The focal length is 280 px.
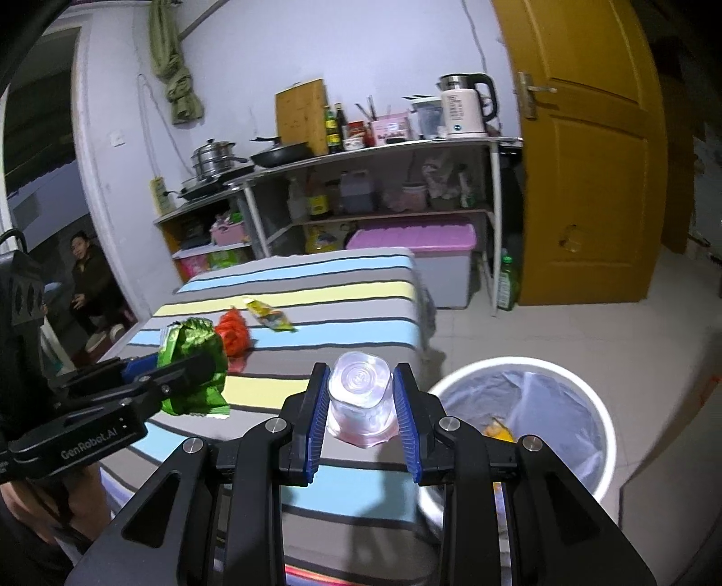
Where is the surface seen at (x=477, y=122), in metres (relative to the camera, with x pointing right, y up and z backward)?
(0.385, 0.587, -0.705)

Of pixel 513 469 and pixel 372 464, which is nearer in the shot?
pixel 513 469

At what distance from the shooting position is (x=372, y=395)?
13.4 cm

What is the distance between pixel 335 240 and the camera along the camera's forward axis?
4.886ft

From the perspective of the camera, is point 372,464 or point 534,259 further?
point 534,259

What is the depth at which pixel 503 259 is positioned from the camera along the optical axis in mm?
1010

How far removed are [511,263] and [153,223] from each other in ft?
6.086

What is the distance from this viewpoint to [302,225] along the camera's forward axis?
4.650 feet

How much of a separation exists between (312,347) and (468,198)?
1076 mm

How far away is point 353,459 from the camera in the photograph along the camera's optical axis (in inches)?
8.38

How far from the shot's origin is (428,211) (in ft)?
3.871

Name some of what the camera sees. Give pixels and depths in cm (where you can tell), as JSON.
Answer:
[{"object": "person", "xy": [90, 289]}, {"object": "white trash bin", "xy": [600, 424]}, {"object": "clear plastic cup", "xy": [361, 397]}, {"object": "orange-yellow wrapper", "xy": [499, 428], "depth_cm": 34.4}]

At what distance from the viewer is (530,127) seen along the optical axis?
27.34 inches

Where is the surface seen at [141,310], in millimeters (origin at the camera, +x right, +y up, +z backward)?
(-1267, -46, -1259)

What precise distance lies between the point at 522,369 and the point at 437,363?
666 millimetres

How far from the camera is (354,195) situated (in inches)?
49.68

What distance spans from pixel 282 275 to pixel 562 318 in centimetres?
113.3

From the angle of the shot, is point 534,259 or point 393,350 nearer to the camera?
point 393,350
